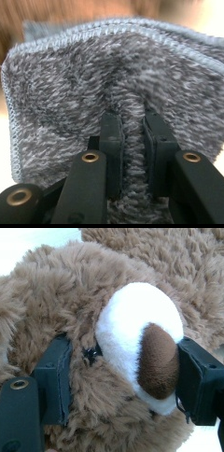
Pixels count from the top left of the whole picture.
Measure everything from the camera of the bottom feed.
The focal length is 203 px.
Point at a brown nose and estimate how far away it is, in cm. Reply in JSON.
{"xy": [158, 361], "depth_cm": 9.6}
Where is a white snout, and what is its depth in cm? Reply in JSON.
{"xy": [136, 332], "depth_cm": 10.1}
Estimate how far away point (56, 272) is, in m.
0.115
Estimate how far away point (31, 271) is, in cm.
11.8
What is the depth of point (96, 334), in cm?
11.0
